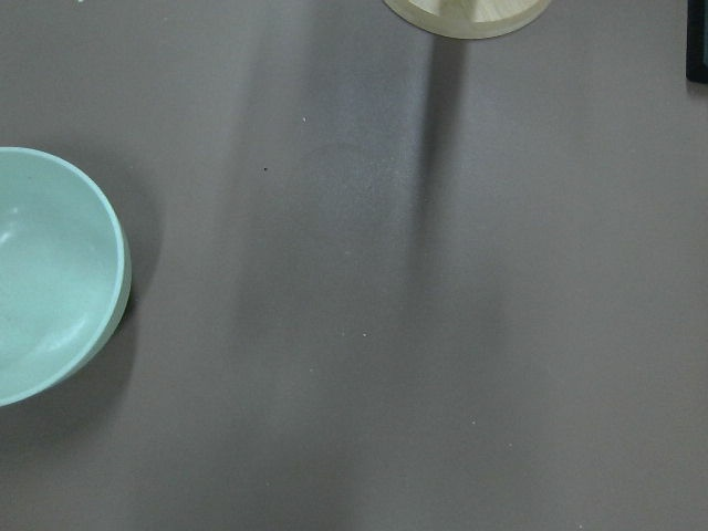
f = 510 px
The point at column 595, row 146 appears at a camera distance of 35.0 cm.
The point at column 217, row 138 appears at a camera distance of 34.0 cm.
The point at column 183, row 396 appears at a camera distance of 30.2 cm.
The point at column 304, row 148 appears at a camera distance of 34.1 cm.
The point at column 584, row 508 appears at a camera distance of 29.8 cm.
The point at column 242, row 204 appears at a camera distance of 33.0 cm.
